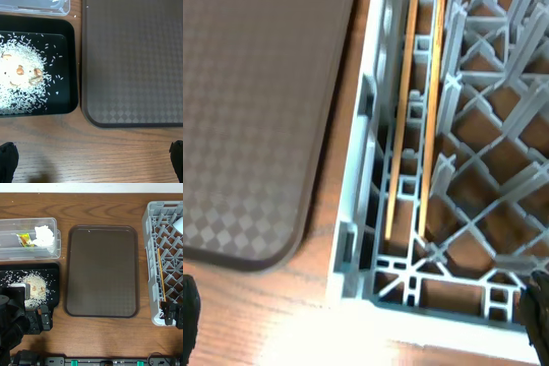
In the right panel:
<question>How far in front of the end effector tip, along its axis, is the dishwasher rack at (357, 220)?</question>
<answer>4.1 in</answer>
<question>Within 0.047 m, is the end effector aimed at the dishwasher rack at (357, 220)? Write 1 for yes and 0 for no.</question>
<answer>1</answer>
